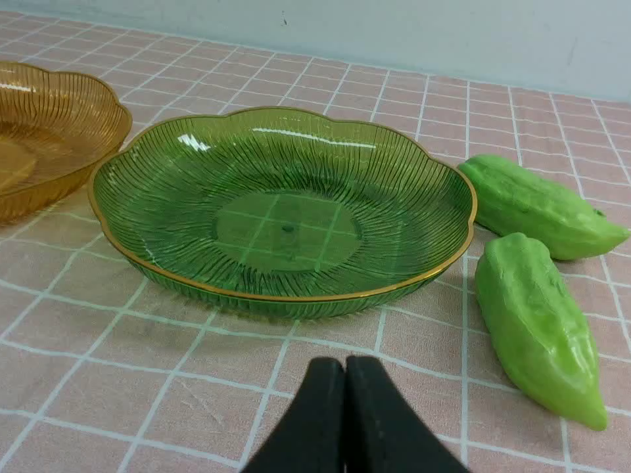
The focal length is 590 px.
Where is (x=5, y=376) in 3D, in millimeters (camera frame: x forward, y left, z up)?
(298, 153, -69)

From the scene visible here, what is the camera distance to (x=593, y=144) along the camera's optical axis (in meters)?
0.595

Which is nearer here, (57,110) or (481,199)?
(481,199)

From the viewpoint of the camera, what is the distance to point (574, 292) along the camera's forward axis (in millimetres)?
392

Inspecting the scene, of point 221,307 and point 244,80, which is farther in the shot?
point 244,80

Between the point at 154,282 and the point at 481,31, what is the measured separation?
1.697 ft

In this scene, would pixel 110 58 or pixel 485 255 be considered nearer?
pixel 485 255

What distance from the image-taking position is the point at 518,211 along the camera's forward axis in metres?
0.415

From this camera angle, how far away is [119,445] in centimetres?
26.9

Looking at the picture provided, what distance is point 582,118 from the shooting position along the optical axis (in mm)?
653

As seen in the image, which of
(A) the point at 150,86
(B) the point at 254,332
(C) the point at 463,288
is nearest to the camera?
(B) the point at 254,332

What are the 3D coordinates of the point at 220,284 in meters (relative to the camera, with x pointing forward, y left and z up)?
(0.369, 0.059, -0.030)

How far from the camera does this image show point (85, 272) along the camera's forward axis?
36.9 centimetres

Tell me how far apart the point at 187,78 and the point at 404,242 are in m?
0.358

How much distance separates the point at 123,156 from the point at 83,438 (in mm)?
206

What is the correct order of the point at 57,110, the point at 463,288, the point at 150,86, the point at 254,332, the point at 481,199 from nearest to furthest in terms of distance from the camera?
the point at 254,332, the point at 463,288, the point at 481,199, the point at 57,110, the point at 150,86

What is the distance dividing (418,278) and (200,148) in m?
0.221

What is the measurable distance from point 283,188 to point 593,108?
0.416 m

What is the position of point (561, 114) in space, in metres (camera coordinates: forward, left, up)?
(0.657, -0.271, 0.134)

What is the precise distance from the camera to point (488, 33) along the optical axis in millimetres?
699

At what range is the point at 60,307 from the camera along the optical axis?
34.3cm

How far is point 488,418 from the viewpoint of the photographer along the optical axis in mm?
298

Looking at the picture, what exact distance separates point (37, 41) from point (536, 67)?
0.589 metres
